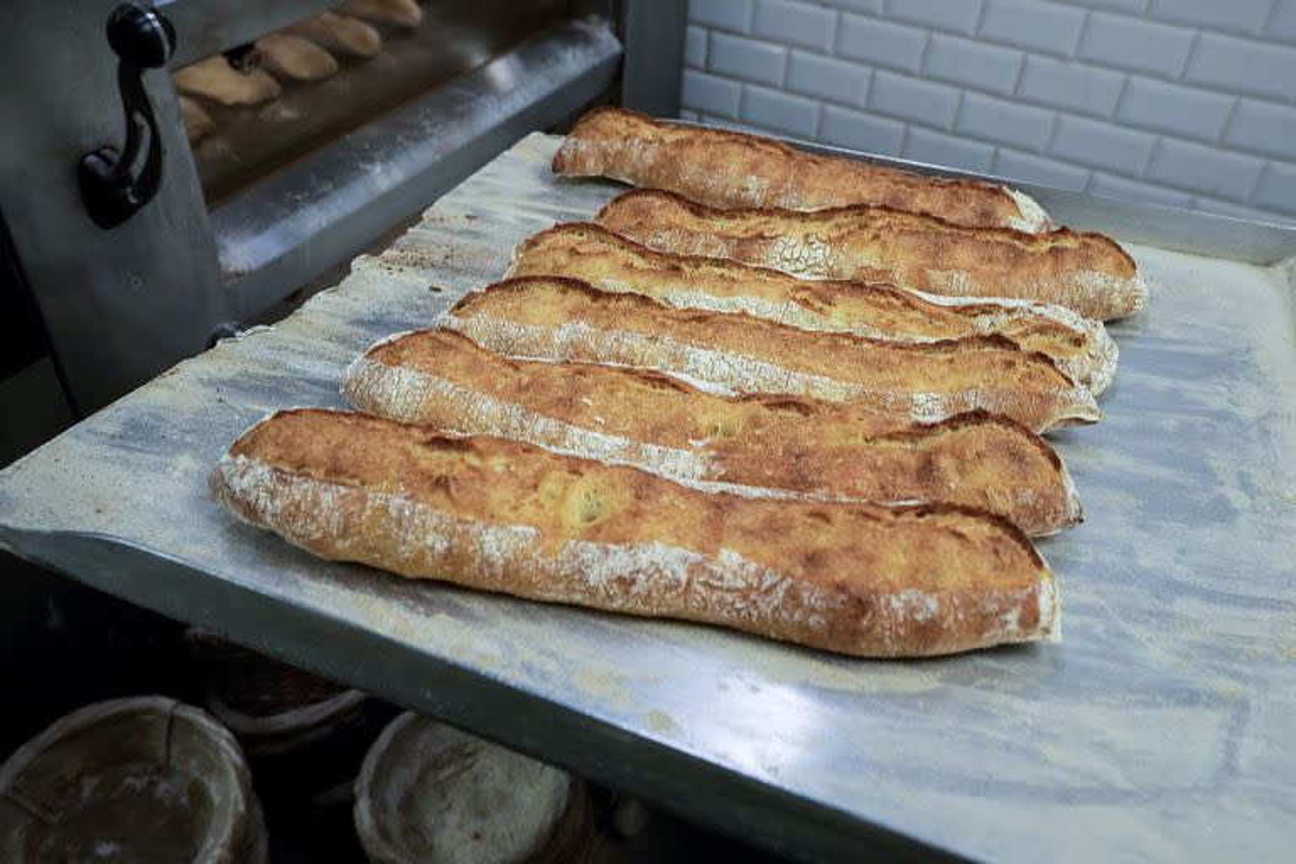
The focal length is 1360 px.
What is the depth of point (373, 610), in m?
0.743
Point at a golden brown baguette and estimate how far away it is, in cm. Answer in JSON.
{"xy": [635, 539], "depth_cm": 74.8}
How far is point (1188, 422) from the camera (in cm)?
88.8
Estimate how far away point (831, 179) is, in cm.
104.9
